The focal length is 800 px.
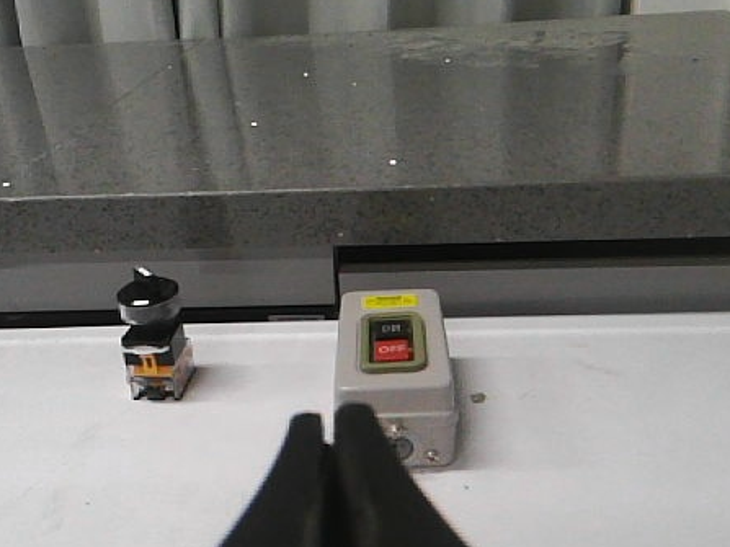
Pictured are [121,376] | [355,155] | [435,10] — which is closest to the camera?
[121,376]

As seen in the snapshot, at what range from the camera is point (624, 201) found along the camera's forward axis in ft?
1.596

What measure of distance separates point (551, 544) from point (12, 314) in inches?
15.21

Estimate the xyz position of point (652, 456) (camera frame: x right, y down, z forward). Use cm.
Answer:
(13.9, 8.9, 40.4)

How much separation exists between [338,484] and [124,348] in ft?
1.230

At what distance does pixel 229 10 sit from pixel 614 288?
0.717 m

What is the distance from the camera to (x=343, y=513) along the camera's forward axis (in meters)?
0.087

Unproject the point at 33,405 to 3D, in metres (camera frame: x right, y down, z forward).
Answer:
(-0.192, 0.076, 0.460)

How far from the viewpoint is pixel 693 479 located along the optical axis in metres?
0.388

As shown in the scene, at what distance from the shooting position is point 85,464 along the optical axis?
1.348 ft

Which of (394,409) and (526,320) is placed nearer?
(394,409)

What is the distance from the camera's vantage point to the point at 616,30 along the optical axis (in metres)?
0.962

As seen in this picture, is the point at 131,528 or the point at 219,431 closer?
the point at 131,528

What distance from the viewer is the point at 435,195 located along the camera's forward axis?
0.490 meters

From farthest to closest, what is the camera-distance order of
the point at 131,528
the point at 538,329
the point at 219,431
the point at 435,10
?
the point at 435,10 > the point at 538,329 > the point at 219,431 > the point at 131,528

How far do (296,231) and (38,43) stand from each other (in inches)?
30.20

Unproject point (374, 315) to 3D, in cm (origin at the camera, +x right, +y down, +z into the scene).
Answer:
(0.5, 2.3, 43.4)

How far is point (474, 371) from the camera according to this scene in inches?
18.78

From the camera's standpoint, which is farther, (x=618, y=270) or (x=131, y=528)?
(x=618, y=270)

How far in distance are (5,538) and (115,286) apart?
7.97 inches

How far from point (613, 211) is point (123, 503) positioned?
320 mm

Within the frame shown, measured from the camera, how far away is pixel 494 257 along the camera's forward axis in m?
0.524

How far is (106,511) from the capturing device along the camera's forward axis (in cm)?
38.0
